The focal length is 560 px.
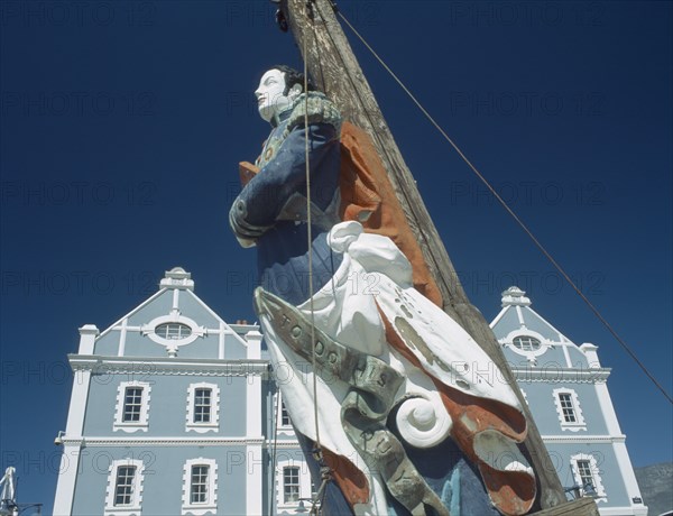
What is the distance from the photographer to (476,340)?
279 cm

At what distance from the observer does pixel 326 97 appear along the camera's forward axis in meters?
3.50

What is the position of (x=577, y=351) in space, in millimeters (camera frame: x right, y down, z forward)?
(9577, 3728, 22234)

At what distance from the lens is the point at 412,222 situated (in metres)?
3.14

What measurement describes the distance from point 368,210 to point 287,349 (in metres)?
0.88

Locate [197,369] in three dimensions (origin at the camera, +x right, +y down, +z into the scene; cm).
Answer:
(-462, 372, 1862)

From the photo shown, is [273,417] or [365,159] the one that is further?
[273,417]

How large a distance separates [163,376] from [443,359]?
56.6ft

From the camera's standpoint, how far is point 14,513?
14.9 metres

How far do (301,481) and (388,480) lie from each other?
16.8 m

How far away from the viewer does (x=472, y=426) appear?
247cm

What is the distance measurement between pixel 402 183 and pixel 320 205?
1.68 ft

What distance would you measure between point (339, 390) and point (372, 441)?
0.30 meters

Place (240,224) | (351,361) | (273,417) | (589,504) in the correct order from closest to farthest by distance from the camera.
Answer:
(589,504) → (351,361) → (240,224) → (273,417)

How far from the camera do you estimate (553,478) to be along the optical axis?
250cm

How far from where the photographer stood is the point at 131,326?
19.1m

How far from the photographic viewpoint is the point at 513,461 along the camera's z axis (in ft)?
7.96

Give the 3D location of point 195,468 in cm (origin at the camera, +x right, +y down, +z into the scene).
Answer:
(-434, 649, 1723)

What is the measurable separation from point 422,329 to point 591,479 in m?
20.0

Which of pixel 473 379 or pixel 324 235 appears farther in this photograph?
pixel 324 235

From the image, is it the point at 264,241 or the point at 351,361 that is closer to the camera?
the point at 351,361

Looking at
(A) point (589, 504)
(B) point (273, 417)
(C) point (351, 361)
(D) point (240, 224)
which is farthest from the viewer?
(B) point (273, 417)

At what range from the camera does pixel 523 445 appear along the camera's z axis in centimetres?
251
